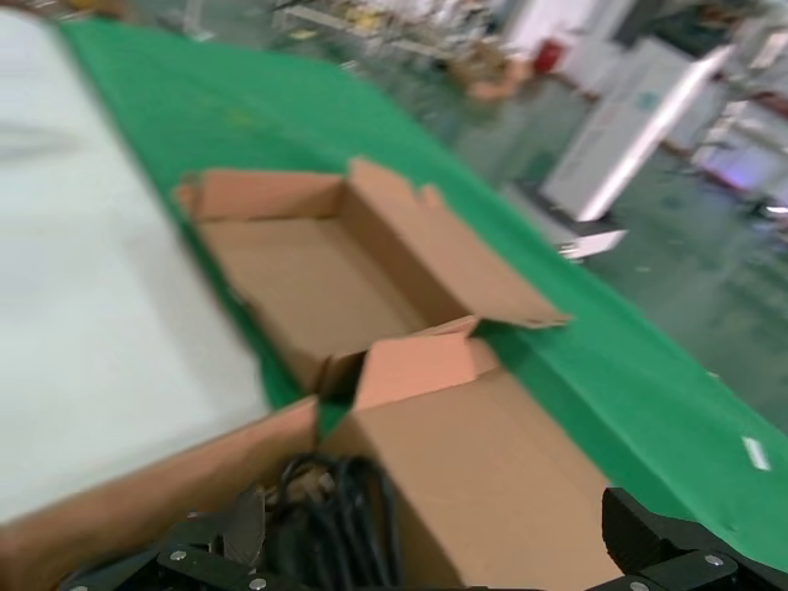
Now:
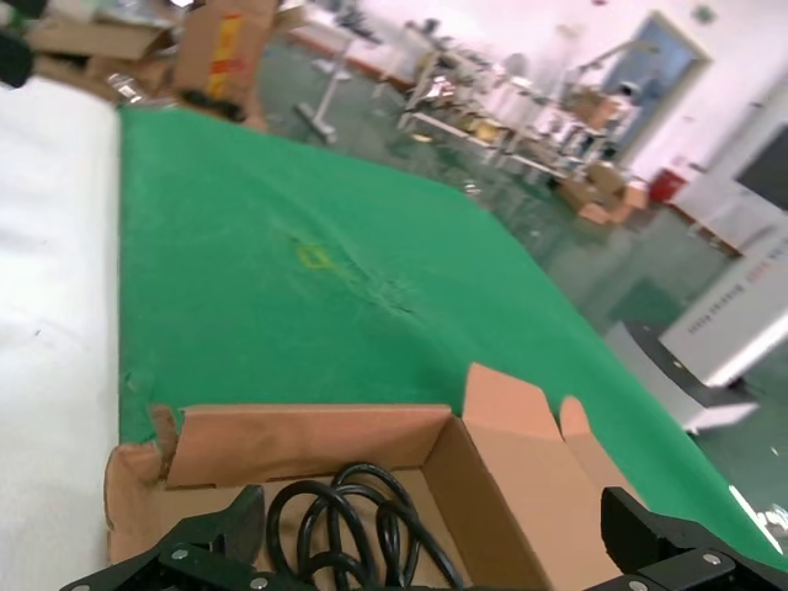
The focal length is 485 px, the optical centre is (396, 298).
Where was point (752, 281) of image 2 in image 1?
[607, 125]
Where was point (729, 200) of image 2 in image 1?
[603, 60]
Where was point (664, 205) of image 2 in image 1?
[547, 74]
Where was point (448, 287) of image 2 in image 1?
[338, 132]
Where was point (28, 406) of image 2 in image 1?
[108, 194]
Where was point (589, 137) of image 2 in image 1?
[469, 13]
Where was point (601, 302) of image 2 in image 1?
[495, 170]
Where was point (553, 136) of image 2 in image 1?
[433, 16]
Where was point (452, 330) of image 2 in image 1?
[344, 155]
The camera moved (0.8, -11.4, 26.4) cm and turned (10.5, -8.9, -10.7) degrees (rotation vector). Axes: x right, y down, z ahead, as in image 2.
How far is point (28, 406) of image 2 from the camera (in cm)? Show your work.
Same point in image 1: (108, 194)
Lens distortion: small
With the camera's turn undone = (108, 194) rotated by (-10.5, 8.9, 10.7) degrees = (222, 248)
Shift in x = 222 - 28 = 194 px
Pixels from centre = 222 - 396 = -174 px
Depth = (focal length * move right - pixels from centre * move ahead) / shift = (485 * 0.8 - (-174) * 26.4) / 194 = (388 - (-4593.6)) / 194 = 4981.6 / 194 = 25.7 cm
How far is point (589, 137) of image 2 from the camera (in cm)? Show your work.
Same point in image 1: (469, 13)
Lens distortion: small
With the camera's turn undone = (469, 13) rotated by (-10.5, 8.9, 10.7) degrees = (581, 137)
Shift in x = 581 - 589 = -8 px, too small to triangulate
Depth ~ 505.9 cm
